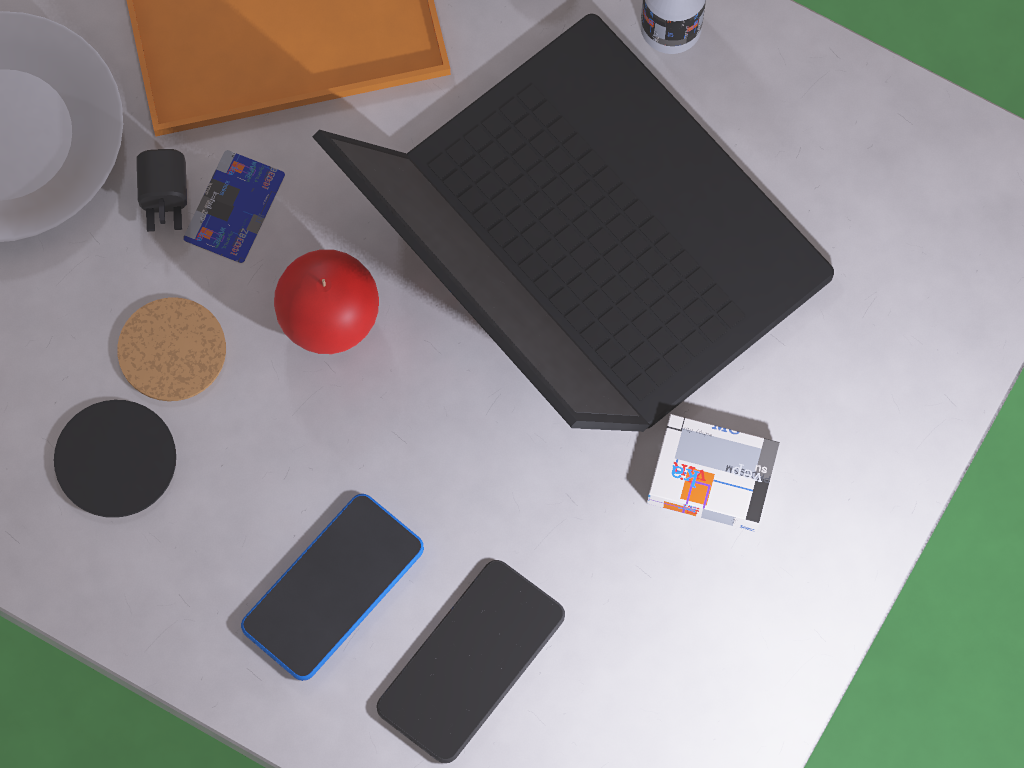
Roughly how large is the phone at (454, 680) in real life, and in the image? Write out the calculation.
True span ≈ 15.5 cm
Endpoints: (409, 739), (532, 583)
Apparent span = √((532 - 409)² + (739 - 583)²) = 199 px
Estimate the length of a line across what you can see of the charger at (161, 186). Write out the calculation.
True span ≈ 6.0 cm
Endpoints: (160, 149), (163, 223)
Apparent span = √((163 - 160)² + (223 - 149)²) = 74 px
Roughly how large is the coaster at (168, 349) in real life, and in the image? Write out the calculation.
True span ≈ 8.6 cm
Endpoints: (117, 349), (225, 349)
Apparent span = 225 - 117 = 108 px
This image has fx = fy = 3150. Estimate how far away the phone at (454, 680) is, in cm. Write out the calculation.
Distance = focal length · true span / apparent span = 3150 · 15.5 / 199 = 245.4 cm
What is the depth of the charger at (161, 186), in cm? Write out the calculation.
Distance = focal length · true span / apparent span = 3150 · 6.0 / 74 = 255.4 cm
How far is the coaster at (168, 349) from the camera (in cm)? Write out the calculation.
Distance = focal length · true span / apparent span = 3150 · 8.6 / 108 = 250.8 cm
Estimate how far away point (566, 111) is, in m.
2.572
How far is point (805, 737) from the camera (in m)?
2.419
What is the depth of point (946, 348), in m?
2.520
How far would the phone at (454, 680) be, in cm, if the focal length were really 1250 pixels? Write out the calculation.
Distance = focal length · true span / apparent span = 1250 · 15.5 / 199 = 97.4 cm
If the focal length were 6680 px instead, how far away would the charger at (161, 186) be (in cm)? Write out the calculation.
Distance = focal length · true span / apparent span = 6680 · 6.0 / 74 = 541.6 cm
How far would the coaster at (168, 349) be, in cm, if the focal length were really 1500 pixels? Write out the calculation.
Distance = focal length · true span / apparent span = 1500 · 8.6 / 108 = 119.4 cm
